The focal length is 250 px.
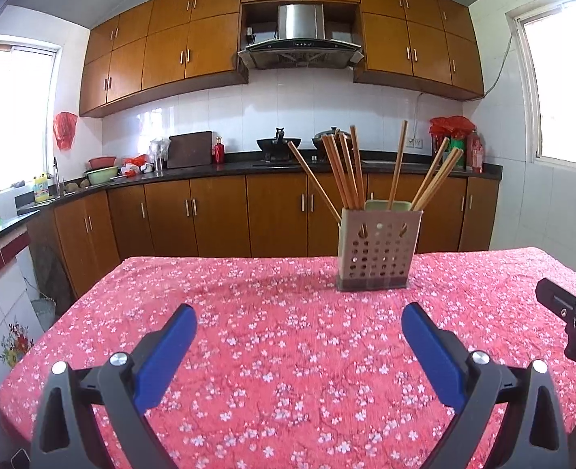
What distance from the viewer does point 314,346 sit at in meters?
0.292

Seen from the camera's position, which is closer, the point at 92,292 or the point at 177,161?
the point at 92,292

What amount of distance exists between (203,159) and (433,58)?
6.940 feet

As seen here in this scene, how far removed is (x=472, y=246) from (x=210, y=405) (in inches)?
84.10

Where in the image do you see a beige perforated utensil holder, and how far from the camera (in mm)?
(377, 249), 390 mm

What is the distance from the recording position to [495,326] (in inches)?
10.42

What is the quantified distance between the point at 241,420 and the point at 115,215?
1990 mm

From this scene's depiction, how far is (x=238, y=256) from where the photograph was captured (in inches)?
67.07

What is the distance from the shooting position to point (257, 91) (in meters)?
1.873

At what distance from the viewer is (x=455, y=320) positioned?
30.1 centimetres

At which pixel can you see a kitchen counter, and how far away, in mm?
(261, 167), 1518 mm

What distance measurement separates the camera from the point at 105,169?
179.0 cm

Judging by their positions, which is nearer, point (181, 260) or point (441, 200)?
point (181, 260)

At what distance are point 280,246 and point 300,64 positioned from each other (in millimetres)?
1444

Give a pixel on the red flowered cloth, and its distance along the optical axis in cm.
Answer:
[294,362], 26.6 cm

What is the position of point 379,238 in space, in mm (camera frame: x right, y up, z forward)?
(146, -6, 381)

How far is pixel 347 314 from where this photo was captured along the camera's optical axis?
351 mm

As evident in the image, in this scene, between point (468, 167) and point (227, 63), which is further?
point (468, 167)

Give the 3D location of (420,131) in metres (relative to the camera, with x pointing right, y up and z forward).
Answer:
(1.198, 0.952, 1.911)

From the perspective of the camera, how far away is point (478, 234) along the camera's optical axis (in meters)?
1.595
